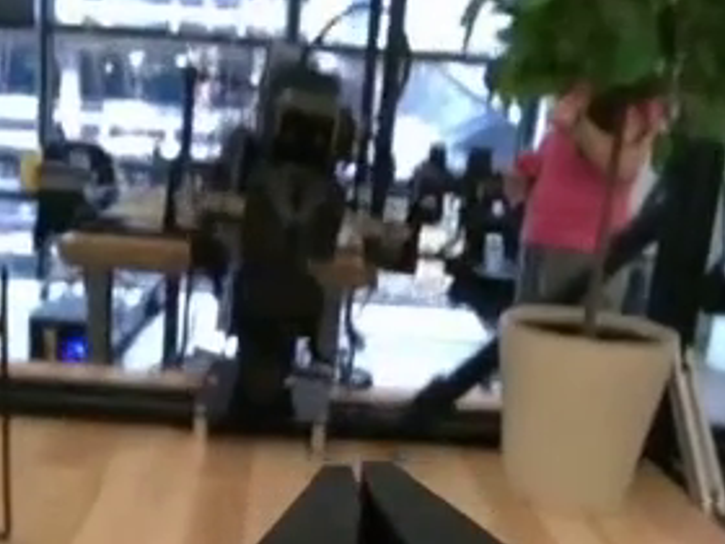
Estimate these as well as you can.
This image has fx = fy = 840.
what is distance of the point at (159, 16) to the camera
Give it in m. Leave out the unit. 4.286
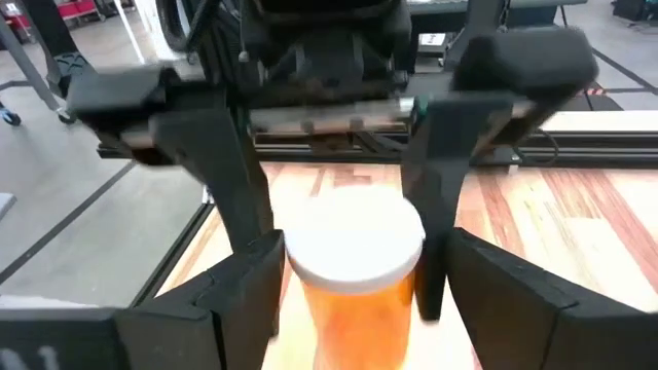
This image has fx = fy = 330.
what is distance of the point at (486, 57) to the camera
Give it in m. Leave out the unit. 0.116
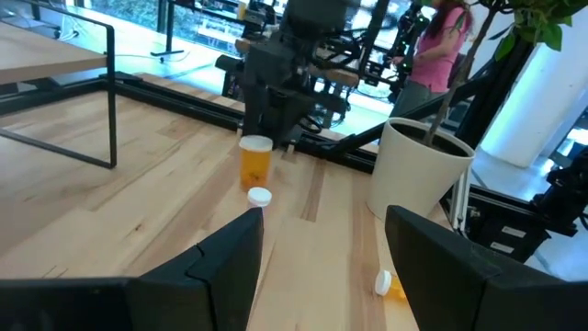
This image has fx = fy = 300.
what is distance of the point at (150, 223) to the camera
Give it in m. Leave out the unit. 0.332
